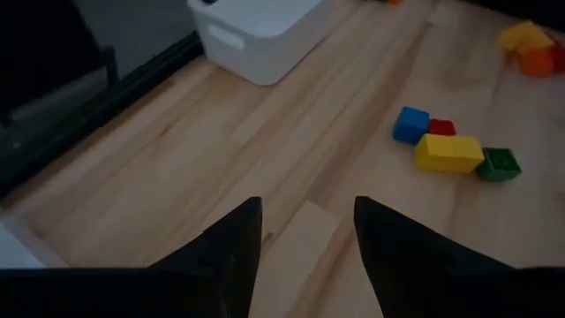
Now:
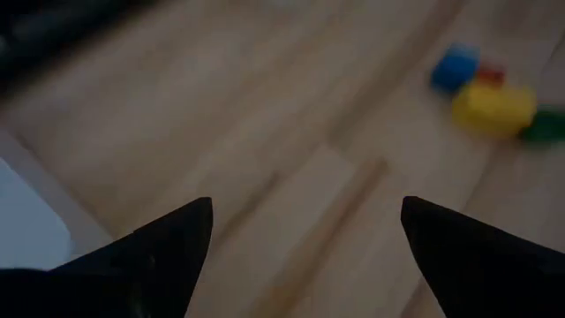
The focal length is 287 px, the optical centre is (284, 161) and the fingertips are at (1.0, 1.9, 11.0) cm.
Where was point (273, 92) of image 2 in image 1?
[258, 161]
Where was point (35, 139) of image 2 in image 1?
[48, 223]
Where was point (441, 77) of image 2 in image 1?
[402, 130]
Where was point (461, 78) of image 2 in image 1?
[418, 129]
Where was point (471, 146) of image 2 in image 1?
[437, 186]
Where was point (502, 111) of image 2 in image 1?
[456, 155]
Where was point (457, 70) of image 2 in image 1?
[413, 123]
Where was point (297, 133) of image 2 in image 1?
[283, 195]
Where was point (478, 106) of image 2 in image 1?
[436, 152]
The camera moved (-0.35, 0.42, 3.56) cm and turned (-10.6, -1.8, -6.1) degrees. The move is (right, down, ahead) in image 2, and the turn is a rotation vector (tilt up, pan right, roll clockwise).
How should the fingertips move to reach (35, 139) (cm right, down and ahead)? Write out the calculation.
Same point in image 1: (48, 223)
Lens distortion: small
Corrected for the turn = (48, 223) rotated by (10.6, 1.8, 6.1) degrees = (64, 144)
Shift in x = 64 - 35 = 29 px
Pixels from centre = 64 - 284 = -220 px
Depth = (focal length · move right - pixels from centre · move ahead) / shift = (287 · (-0.35) - (-220) · 3.56) / 29 = (-100.45 - (-783.2)) / 29 = 682.75 / 29 = 23.5 cm
Right of the camera ≈ -20.7 cm
Down from the camera ≈ -1.9 cm
Offset = (right, down, depth) - fingertips = (-20.7, -1.9, 23.5) - (1.0, 1.9, 11.0) = (-21.7, -3.8, 12.5) cm
Would closing now pinch that exact spot? no
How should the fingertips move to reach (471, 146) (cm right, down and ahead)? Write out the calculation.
Same point in image 1: (437, 186)
Lens distortion: small
Corrected for the turn = (437, 186) rotated by (10.6, 1.8, 6.1) degrees = (447, 150)
Shift in x = 447 - 471 = -24 px
Pixels from centre = 447 - 284 = 163 px
Depth = (focal length · move right - pixels from centre · move ahead) / shift = (287 · (-0.35) - 163 · 3.56) / (-24) = (-100.45 - 580.28) / (-24) = -680.73 / (-24) = 28.4 cm
Right of the camera ≈ 18.8 cm
Down from the camera ≈ -1.5 cm
Offset = (right, down, depth) - fingertips = (18.8, -1.5, 28.4) - (1.0, 1.9, 11.0) = (17.8, -3.4, 17.4) cm
Would closing now pinch that exact spot? no
